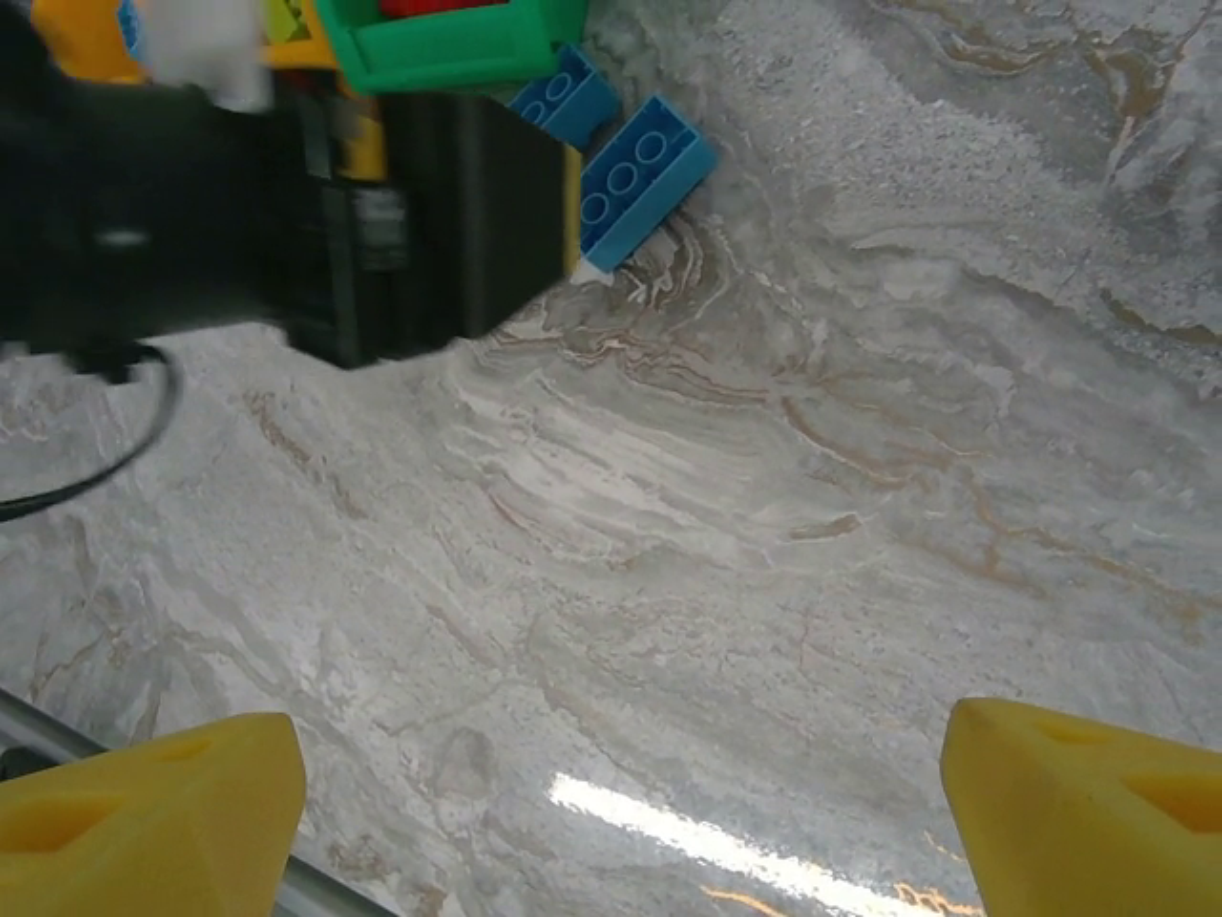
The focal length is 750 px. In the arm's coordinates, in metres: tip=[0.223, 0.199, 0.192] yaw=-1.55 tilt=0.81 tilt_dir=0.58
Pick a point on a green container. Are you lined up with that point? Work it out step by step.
Green container: at (482, 46)
Going straight down, the gripper lands at: (883, 665)
Offset right in the image ≈ -0.133 m
Offset up in the image ≈ 0.260 m
Image right, in the arm's axes = (cos(yaw), sin(yaw)) = (cos(-1.55), sin(-1.55)) = (0.021, -1.000)
Image up, in the arm's axes = (-sin(yaw), cos(yaw)) = (1.000, 0.021)
Move = offset right × image right + offset up × image up = -0.133 × (0.021, -1.000) + 0.260 × (1.000, 0.021) = (0.257, 0.138) m
Target = tip + move = (0.223, 0.199) + (0.257, 0.138) = (0.480, 0.337) m
Length of the move = √(0.257² + 0.138²) = 0.292 m
Lined up (within 0.02 m)? 0.292 ≥ 0.02, so no
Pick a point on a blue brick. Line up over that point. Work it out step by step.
Blue brick: at (569, 104)
Going straight down, the gripper lands at: (883, 665)
Offset right in the image ≈ -0.096 m
Offset up in the image ≈ 0.225 m
Image right, in the arm's axes = (cos(yaw), sin(yaw)) = (cos(-1.55), sin(-1.55)) = (0.021, -1.000)
Image up, in the arm's axes = (-sin(yaw), cos(yaw)) = (1.000, 0.021)
Move = offset right × image right + offset up × image up = -0.096 × (0.021, -1.000) + 0.225 × (1.000, 0.021) = (0.223, 0.101) m
Target = tip + move = (0.223, 0.199) + (0.223, 0.101) = (0.446, 0.300) m
Length of the move = √(0.223² + 0.101²) = 0.245 m
Lined up before moving (within 0.02 m)? 0.245 ≥ 0.02, so no
